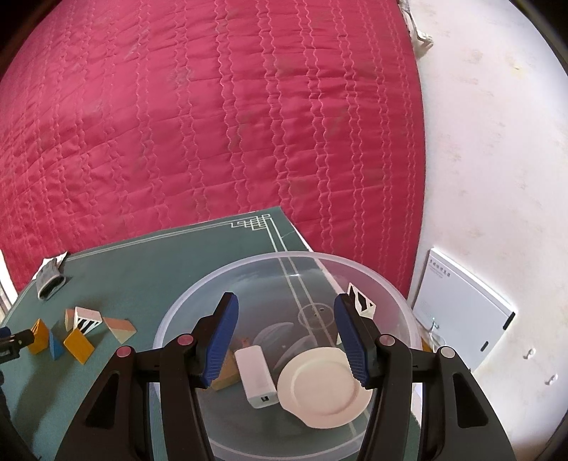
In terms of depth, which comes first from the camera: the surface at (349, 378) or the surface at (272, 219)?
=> the surface at (349, 378)
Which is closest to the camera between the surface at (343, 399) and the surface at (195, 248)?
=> the surface at (343, 399)
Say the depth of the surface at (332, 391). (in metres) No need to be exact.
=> approximately 0.12 m
